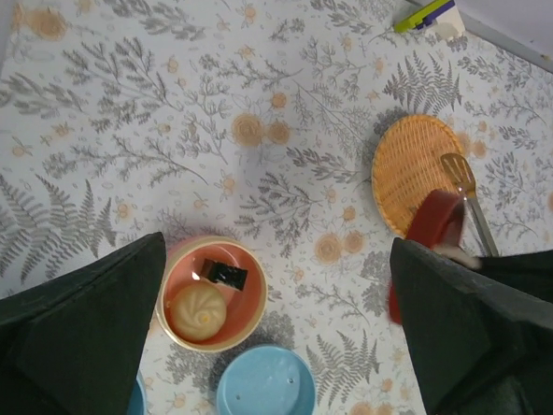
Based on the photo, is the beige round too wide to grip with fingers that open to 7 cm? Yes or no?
no

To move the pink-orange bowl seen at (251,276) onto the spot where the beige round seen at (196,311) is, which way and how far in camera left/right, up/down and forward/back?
left: 5.3 cm; down: 3.0 cm; back: 2.9 cm

